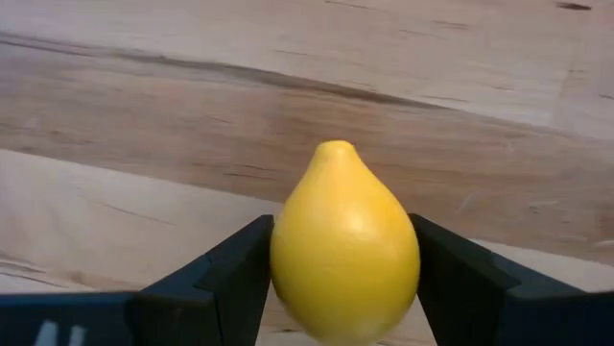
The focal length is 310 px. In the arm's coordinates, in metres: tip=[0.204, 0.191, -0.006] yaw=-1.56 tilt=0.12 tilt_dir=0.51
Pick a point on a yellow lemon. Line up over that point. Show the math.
Yellow lemon: pixel (346, 255)
Spot straight below the gripper: (338, 227)
Error right in the image ≈ 0.000 m
Error up in the image ≈ 0.007 m (as if seen from straight overhead; perspective puts the point's pixel below the landing spot)
Image right, in the arm's axes = (cos(yaw), sin(yaw)) = (cos(-1.56), sin(-1.56)) = (0.011, -1.000)
Image up, in the arm's axes = (-sin(yaw), cos(yaw)) = (1.000, 0.011)
Move = error right * image right + error up * image up = 0.000 * (0.011, -1.000) + 0.007 * (1.000, 0.011) = (0.007, 0.000) m
Target = tip + move = (0.204, 0.191) + (0.007, 0.000) = (0.211, 0.191) m
Distance to move = sqrt(0.007^2 + 0.000^2) = 0.007 m
Lined up before moving (within 0.02 m)? 0.007 < 0.02, so yes
